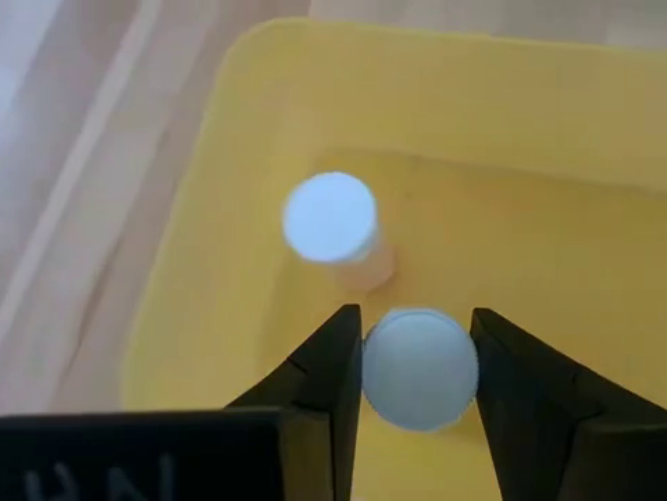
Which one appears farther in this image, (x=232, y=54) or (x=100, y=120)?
(x=100, y=120)

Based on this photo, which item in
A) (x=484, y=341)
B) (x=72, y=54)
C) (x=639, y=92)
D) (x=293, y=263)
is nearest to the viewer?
(x=484, y=341)

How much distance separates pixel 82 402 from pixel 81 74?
0.168m

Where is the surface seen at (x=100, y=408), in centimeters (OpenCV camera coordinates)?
(-9.8, 6.7, 19.9)

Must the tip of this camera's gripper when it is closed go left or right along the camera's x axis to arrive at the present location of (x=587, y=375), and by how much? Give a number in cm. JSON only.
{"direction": "right", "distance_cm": 1.8}

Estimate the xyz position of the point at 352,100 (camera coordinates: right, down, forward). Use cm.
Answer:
(0.7, -5.4, 16.3)

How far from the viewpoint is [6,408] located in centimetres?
21.0

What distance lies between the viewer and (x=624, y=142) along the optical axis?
0.146m

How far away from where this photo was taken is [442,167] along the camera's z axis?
7.49 inches

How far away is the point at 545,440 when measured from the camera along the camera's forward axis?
0.220ft

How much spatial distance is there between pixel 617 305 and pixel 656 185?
0.169 ft

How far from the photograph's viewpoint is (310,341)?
8.7 centimetres

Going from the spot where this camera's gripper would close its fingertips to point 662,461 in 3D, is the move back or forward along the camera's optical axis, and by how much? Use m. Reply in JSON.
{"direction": "back", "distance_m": 0.066}

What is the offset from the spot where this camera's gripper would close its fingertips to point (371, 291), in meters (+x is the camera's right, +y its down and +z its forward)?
(-0.006, -0.004, 0.074)

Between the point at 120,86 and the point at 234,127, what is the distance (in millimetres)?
124

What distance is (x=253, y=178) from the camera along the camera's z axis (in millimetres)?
171

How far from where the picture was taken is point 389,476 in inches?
6.43

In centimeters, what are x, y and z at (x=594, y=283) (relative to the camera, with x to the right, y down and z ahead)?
(10.0, 1.3, 16.3)

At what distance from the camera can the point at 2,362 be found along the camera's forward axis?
0.216 meters

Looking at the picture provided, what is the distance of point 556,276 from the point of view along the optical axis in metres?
0.167

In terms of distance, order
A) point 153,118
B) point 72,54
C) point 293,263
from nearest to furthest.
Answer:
1. point 293,263
2. point 153,118
3. point 72,54

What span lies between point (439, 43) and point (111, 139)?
176 millimetres

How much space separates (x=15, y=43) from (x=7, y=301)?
5.81 inches

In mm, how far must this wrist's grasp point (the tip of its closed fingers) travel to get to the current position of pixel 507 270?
81

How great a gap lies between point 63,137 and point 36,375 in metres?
0.117

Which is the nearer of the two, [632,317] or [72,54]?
[632,317]

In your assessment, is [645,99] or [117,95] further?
[117,95]
